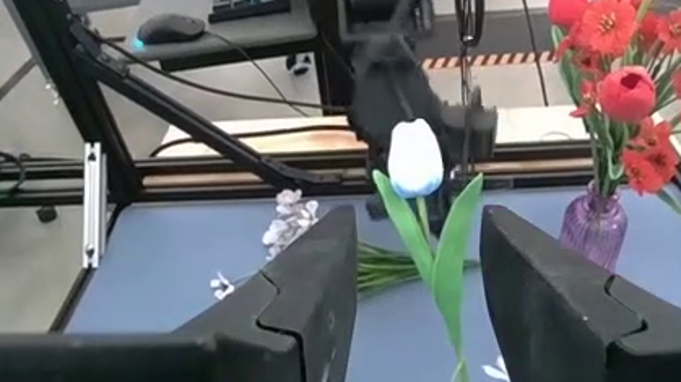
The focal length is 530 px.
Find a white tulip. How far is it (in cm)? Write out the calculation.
Location: (412, 158)
Edges: (407, 122), (420, 197)
Size in pixels = √((420 - 407)² + (197 - 122)²) = 76 px
True size ≈ 6.2 cm
Distance = focal length × true size / size in pixels = 530 × 6.2 / 76 = 43.2 cm
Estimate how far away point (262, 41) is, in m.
0.95
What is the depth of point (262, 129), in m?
0.81
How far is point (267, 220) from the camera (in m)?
0.68
